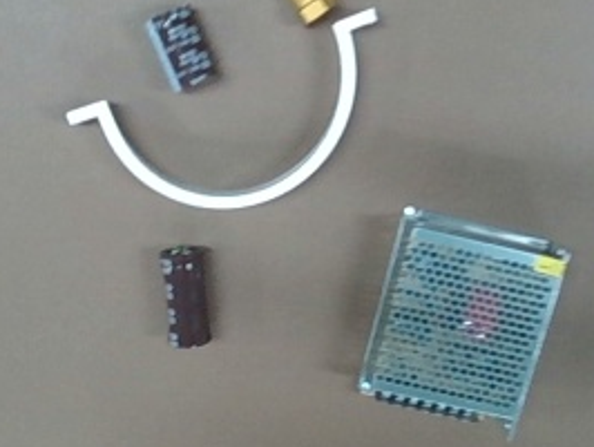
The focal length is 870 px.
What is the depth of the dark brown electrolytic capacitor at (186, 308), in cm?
56.5
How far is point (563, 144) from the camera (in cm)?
56.1
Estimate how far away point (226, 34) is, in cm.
54.5
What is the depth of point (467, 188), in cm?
56.7
